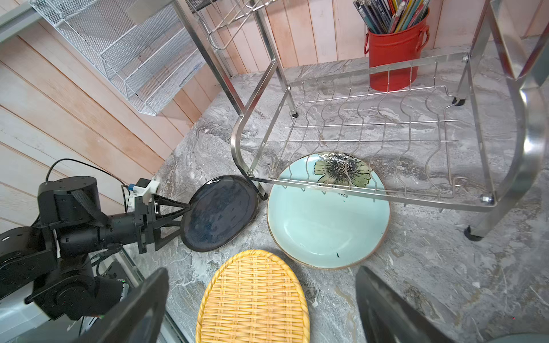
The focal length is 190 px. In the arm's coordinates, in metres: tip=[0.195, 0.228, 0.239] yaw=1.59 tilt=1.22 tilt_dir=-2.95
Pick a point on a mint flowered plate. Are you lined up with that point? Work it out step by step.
Mint flowered plate: pixel (326, 222)
Where the gripper would land if lowered straight down: (335, 319)
Error right in the picture ~ 0.018 m, after correcting for the viewing angle (in raw pixels, the point is left of the landing spot)
Error up in the picture ~ 0.119 m
Picture right, in the arm's axes = (cos(yaw), sin(yaw)) = (cos(1.59), sin(1.59)) = (-0.019, 1.000)
Picture up, in the arm's axes = (-sin(yaw), cos(yaw)) = (-1.000, -0.019)
Move = error right * picture right + error up * picture up = 0.018 * (-0.019, 1.000) + 0.119 * (-1.000, -0.019) = (-0.119, 0.016) m
Goal = tip + move = (0.195, 0.228) + (-0.119, 0.016) = (0.076, 0.244) m
Length of the move = sqrt((-0.119)**2 + 0.016**2) = 0.120 m
Lined up (within 0.02 m)? 0.120 >= 0.02, so no
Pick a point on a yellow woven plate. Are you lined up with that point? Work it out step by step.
Yellow woven plate: pixel (252, 299)
Where the gripper would land if lowered straight down: (335, 319)
Error right in the picture ~ -0.117 m
Error up in the picture ~ 0.028 m
Picture right, in the arm's axes = (cos(yaw), sin(yaw)) = (cos(1.59), sin(1.59)) = (-0.019, 1.000)
Picture up, in the arm's axes = (-sin(yaw), cos(yaw)) = (-1.000, -0.019)
Move = error right * picture right + error up * picture up = -0.117 * (-0.019, 1.000) + 0.028 * (-1.000, -0.019) = (-0.026, -0.118) m
Goal = tip + move = (0.195, 0.228) + (-0.026, -0.118) = (0.169, 0.110) m
Length of the move = sqrt((-0.026)**2 + (-0.118)**2) = 0.121 m
Lined up (within 0.02 m)? 0.121 >= 0.02, so no
